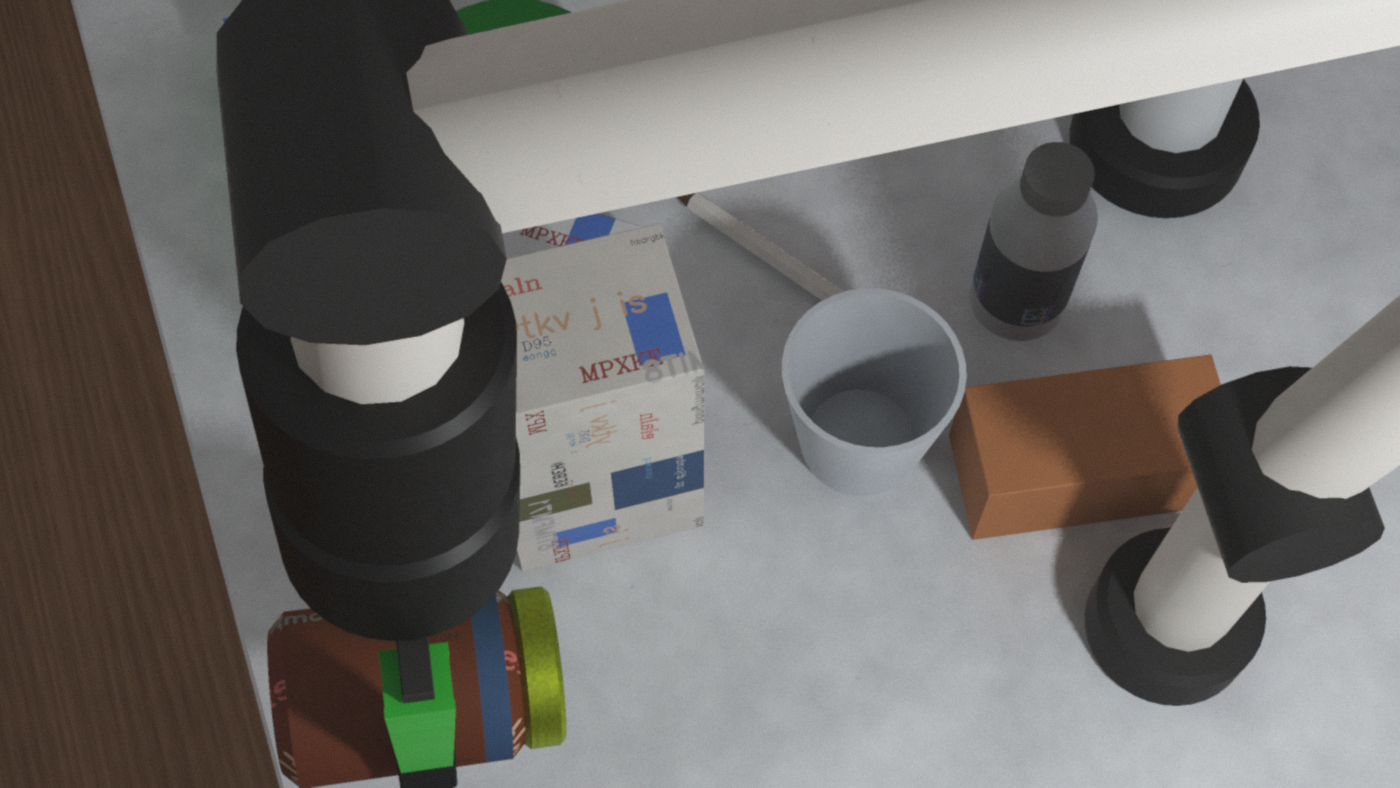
Estimate the distance that separates the pencil at (759, 246) and the spot at (689, 201). (Unit: cm) Tell me briefly. Roughly 4.3 cm in a straight line.
How far apart, point to point, are the cup at (870, 387) and the block at (1077, 446) (cm)? Answer in a sentence. It's about 10.9 cm.
Find the depth of the cup at (870, 387). (Unit: cm) Tell me briefly. Roughly 85.6 cm.
how far is it the spot at (486, 8) to the box at (604, 397)
(Unit: cm) Tell me briefly. Close to 32.4 cm.
